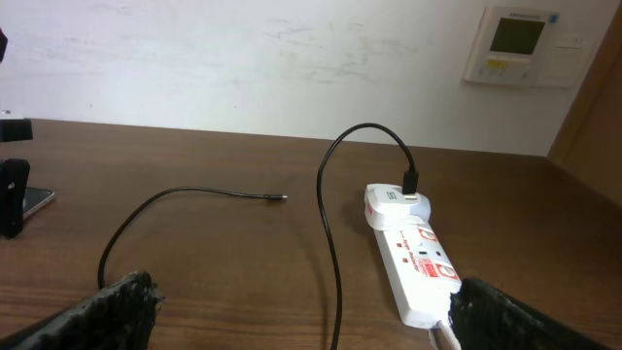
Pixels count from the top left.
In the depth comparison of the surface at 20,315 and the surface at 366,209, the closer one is the surface at 20,315.
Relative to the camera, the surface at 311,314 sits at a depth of 286 mm.
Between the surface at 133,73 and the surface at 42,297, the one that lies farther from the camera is the surface at 133,73.
